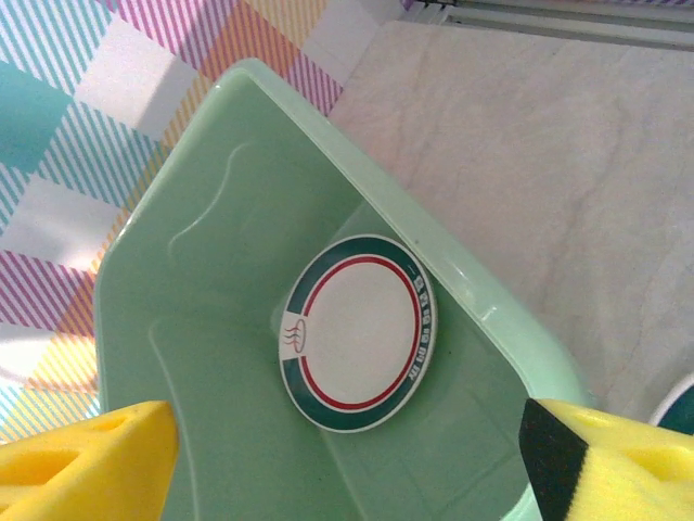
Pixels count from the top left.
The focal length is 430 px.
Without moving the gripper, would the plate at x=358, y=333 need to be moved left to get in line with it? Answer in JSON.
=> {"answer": true}
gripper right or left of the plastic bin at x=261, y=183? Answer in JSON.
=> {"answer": "right"}
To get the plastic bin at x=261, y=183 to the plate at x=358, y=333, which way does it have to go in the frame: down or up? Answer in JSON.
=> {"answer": "down"}
